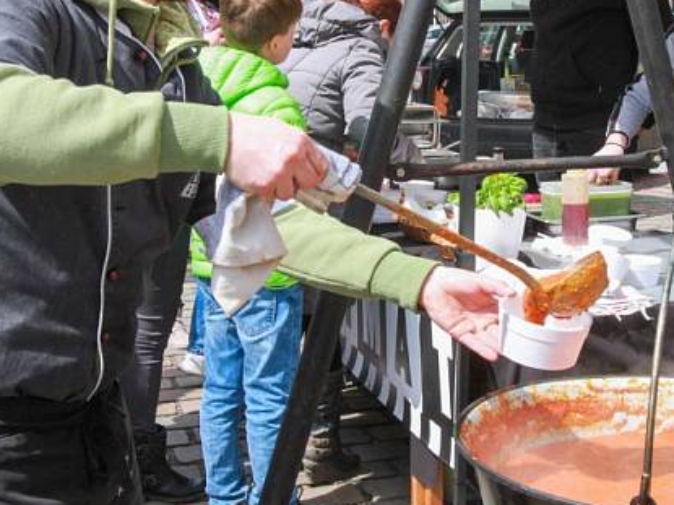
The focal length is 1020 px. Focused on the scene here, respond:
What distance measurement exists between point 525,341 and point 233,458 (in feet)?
6.21

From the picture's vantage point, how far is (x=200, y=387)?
493cm

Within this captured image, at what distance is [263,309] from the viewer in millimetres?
3199

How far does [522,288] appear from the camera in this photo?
71.9 inches

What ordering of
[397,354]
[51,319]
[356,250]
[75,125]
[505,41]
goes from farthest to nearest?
[505,41], [397,354], [356,250], [51,319], [75,125]

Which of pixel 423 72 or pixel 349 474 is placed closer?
pixel 349 474

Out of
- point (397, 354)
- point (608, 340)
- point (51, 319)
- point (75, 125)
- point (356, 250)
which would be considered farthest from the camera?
point (397, 354)

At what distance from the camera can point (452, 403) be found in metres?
3.18

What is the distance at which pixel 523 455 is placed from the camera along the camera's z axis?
68.3 inches

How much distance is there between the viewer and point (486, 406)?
1690 mm

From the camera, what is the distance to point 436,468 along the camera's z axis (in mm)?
3482

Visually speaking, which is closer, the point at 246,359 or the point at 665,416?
the point at 665,416

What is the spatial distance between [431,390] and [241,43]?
126 centimetres

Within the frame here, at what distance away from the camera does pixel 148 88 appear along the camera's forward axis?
5.06 feet

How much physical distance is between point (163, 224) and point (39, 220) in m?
0.25

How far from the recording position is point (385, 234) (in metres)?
3.82

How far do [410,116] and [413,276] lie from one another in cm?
616

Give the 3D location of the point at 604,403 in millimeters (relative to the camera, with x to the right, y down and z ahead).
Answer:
(484, 273, 1860)

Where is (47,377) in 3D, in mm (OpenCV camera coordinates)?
(-405, 175, 1422)

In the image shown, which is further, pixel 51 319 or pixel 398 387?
pixel 398 387

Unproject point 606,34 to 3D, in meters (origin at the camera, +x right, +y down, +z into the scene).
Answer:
(1.13, -0.91, 4.29)

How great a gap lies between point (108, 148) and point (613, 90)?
3514 millimetres

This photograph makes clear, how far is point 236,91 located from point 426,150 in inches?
131
